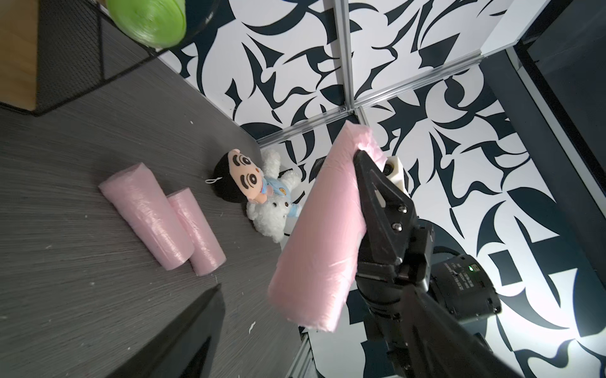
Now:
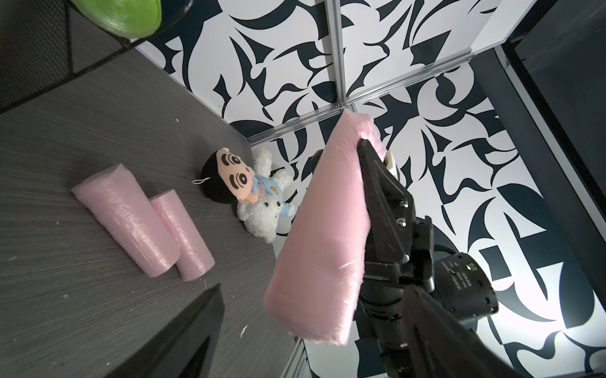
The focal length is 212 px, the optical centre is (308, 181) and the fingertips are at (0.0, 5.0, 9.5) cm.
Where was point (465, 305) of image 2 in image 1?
[467, 305]
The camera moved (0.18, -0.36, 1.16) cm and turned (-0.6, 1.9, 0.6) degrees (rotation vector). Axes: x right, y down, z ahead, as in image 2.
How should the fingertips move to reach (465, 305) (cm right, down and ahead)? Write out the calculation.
Same point in image 1: (467, 305)
Lens distortion: small
With the camera's turn undone = (467, 305) rotated by (0.6, -1.9, -0.6) degrees = (457, 298)
Parallax in x = 457 - 465 = -8 px, too small to triangulate
Estimated depth ≈ 18.9 cm
Right of the camera ≈ 14.0 cm
Down from the camera ≈ 10.4 cm
From the fingertips = (right, down, depth) - fingertips = (14.0, 10.4, 18.9) - (0.0, 5.0, 9.5) = (14.0, 5.4, 9.4) cm
Is that point where the fingertips would close? no
